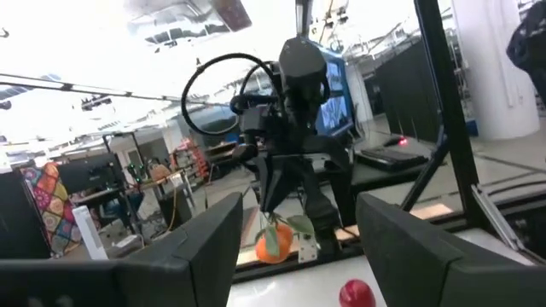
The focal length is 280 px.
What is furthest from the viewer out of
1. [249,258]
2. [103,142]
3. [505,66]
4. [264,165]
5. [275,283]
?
[103,142]

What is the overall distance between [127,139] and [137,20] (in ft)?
7.277

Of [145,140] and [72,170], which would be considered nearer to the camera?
[72,170]

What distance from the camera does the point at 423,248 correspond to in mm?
65

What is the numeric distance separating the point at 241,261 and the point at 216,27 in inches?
144.88

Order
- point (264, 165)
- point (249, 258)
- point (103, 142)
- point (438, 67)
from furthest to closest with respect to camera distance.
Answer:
point (103, 142), point (249, 258), point (438, 67), point (264, 165)

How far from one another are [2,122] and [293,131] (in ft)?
17.732

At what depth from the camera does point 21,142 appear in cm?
413.5

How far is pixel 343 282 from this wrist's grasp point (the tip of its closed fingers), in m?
0.577

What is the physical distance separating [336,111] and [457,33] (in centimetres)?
323.5

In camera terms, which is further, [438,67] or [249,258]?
[249,258]

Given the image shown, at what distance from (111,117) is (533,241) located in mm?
5485

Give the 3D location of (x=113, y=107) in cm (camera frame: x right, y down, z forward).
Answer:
(-283.6, -85.7, 479.1)

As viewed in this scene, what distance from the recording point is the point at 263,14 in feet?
12.418

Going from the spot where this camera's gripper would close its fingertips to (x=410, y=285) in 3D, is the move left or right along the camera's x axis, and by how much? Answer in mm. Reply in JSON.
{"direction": "right", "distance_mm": 25}

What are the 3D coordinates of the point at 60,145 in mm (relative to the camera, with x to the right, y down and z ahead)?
(-3485, -173, 4426)

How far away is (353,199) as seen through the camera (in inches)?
43.25

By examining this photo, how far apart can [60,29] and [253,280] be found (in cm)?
380.6

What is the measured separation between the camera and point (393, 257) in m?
0.079

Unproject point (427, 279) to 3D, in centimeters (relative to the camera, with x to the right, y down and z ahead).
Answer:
(3.6, 2.9, 6.4)

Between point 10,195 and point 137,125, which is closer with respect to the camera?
point 10,195

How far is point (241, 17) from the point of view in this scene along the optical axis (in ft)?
11.972

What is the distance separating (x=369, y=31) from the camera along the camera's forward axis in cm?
475.3

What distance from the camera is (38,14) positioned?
285.5 centimetres

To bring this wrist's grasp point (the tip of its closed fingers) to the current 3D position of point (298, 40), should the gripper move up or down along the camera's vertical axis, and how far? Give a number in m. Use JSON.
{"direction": "up", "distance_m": 0.182}

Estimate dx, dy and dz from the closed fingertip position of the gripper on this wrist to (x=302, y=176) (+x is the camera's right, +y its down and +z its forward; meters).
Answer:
(0.028, 0.009, 0.281)

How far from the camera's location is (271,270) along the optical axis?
731mm
